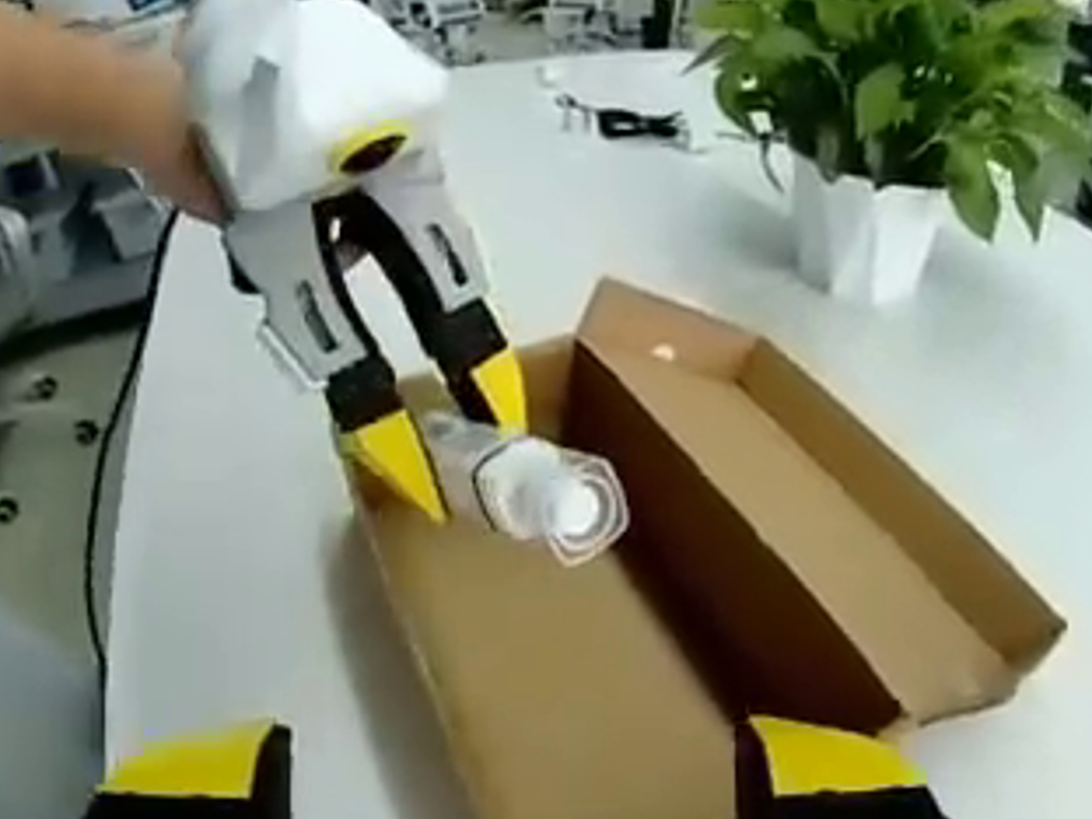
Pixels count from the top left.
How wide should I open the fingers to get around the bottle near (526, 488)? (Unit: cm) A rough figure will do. 3cm
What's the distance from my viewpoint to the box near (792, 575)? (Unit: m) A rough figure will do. 0.29m
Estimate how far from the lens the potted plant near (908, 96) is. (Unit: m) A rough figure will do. 0.49m
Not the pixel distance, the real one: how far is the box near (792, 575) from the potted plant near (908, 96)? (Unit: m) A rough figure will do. 0.43m
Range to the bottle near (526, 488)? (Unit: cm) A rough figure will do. 22cm
